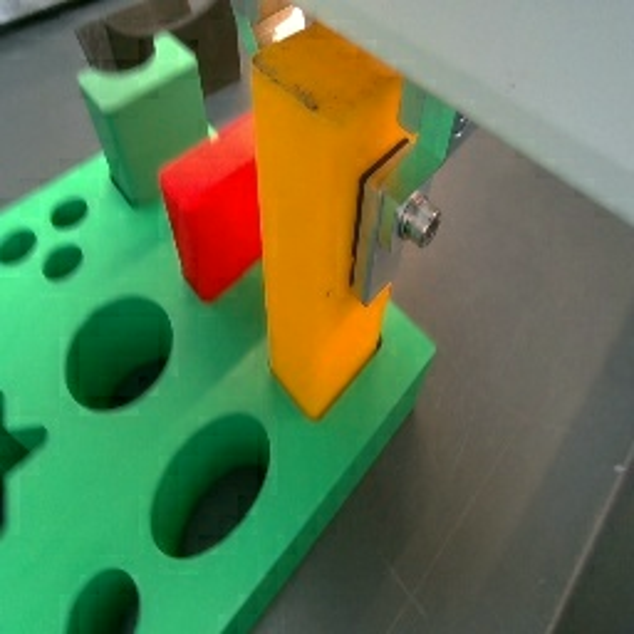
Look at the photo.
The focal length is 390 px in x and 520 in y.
> Which of these two is further from the camera: the small green notched block @ (137, 105), the green board @ (102, 471)? Tell me briefly.
The small green notched block lies farther out.
> Is the camera closer to the point at (461, 286) than to the point at (333, 355)?
No.
> Work out how far the point at (219, 115) is from the camera's viewpoint. Give it in cm. Tell me briefly.
37.5 cm or so.
> What's the z-distance of the point at (246, 610) from the camera, in cm? Tell me briefly.
It's roughly 15.1 cm from the lens.
> What is the depth value of the point at (385, 142), in cm? Tell me briefly.
I'd say 11.1 cm.
> The point at (149, 127) further away than the point at (417, 68)?
Yes.
